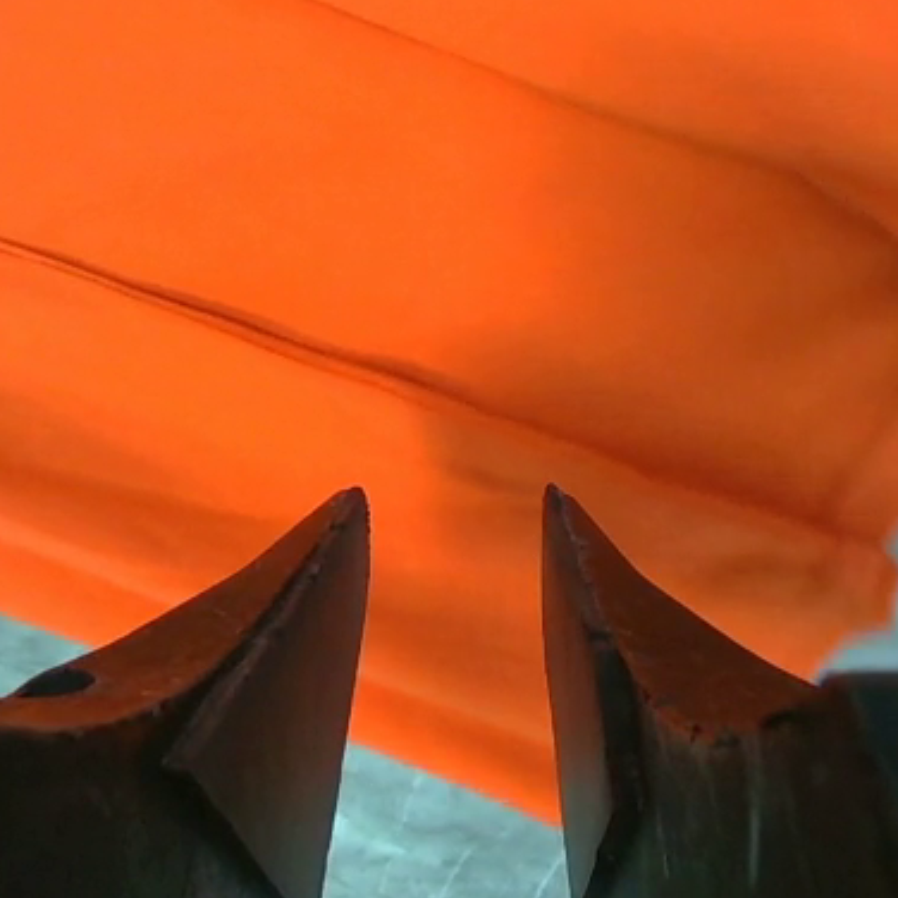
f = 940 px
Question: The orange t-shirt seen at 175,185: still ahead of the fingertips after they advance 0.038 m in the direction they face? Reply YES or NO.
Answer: YES.

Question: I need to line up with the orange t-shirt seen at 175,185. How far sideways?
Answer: Left by 1.9 in.

